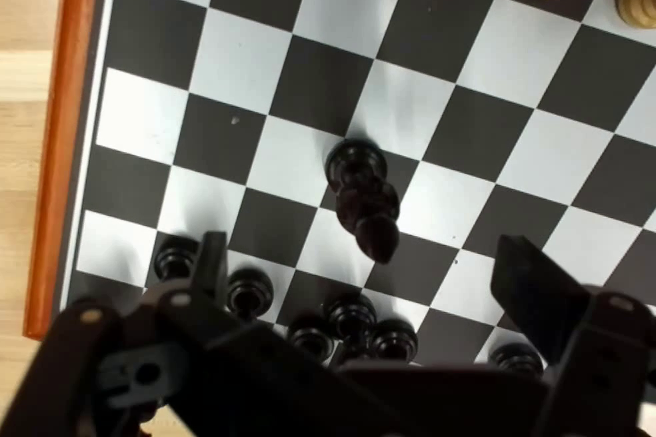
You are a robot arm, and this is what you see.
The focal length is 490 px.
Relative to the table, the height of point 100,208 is 1.8 cm.
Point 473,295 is 1.9 cm above the table.
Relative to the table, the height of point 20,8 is 0.0 cm.
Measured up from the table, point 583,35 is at 1.8 cm.
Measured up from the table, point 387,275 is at 1.9 cm.
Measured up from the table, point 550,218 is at 1.9 cm.
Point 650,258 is 1.9 cm above the table.
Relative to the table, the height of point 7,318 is 0.0 cm.
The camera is 25.0 cm above the table.
